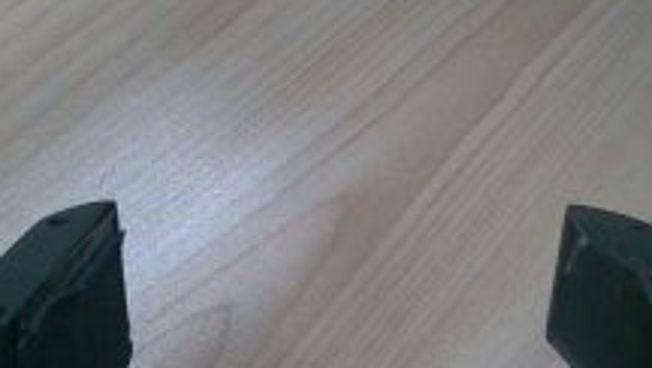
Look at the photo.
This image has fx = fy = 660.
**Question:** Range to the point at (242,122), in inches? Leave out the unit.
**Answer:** 6.4

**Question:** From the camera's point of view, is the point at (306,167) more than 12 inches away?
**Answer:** no

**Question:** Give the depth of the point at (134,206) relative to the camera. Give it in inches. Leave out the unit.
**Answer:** 5.8

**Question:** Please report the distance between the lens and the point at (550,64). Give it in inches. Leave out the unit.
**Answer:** 7.7

